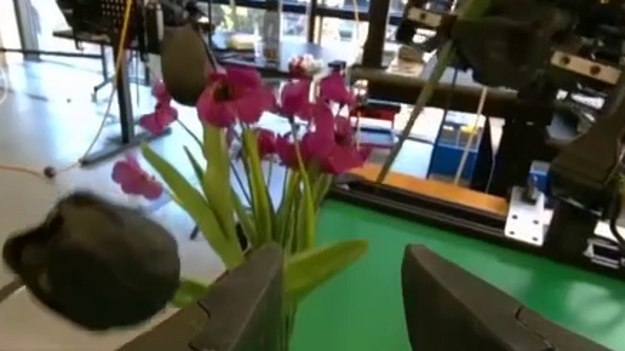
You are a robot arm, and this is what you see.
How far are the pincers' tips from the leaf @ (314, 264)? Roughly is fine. around 7 centimetres
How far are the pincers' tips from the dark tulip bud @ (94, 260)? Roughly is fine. around 6 centimetres
